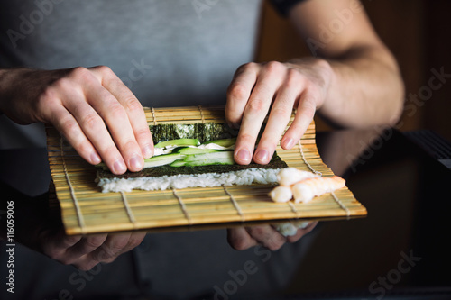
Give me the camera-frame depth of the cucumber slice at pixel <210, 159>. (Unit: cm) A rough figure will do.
Approximately 81 centimetres.
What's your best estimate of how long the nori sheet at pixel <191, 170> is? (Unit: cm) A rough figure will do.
Around 19 centimetres, longest side.
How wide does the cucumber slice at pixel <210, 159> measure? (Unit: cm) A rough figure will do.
About 1 centimetre across.
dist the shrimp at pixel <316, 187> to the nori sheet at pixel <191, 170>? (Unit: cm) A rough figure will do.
About 14 centimetres, straight-line.
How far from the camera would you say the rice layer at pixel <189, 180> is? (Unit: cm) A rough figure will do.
It's roughly 76 centimetres from the lens.
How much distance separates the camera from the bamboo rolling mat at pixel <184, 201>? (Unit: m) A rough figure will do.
It's 0.72 metres away.
